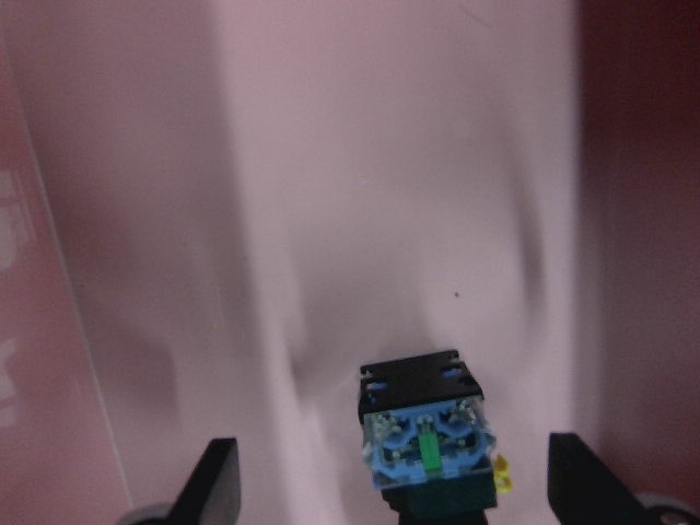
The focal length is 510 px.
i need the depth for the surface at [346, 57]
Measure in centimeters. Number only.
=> 13.9
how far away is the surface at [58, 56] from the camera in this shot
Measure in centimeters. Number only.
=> 13.5
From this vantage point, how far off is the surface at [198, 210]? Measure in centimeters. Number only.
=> 14.9
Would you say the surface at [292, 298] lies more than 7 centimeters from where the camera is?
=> Yes.
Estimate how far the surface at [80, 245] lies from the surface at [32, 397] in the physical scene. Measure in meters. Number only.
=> 0.044
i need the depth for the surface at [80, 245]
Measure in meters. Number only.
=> 0.150
